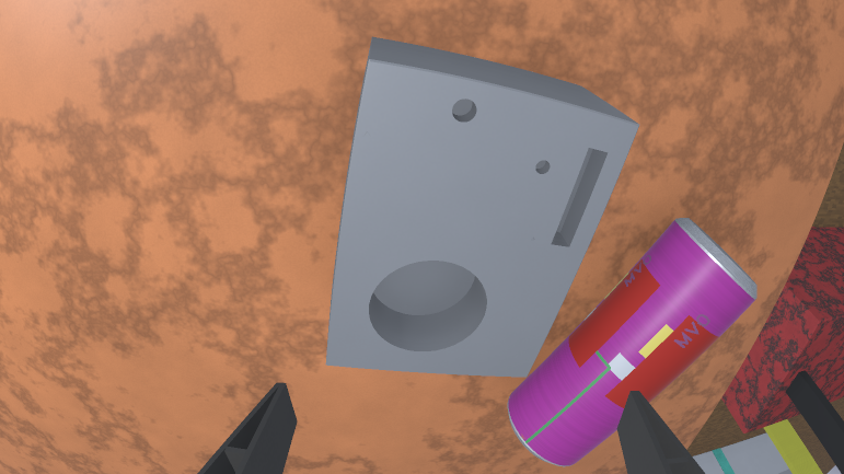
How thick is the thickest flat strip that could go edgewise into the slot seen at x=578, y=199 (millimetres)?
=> 7
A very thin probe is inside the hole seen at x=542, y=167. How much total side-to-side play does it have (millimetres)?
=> 4
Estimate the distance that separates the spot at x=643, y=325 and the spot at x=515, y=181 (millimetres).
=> 97
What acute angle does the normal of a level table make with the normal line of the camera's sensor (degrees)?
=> 32
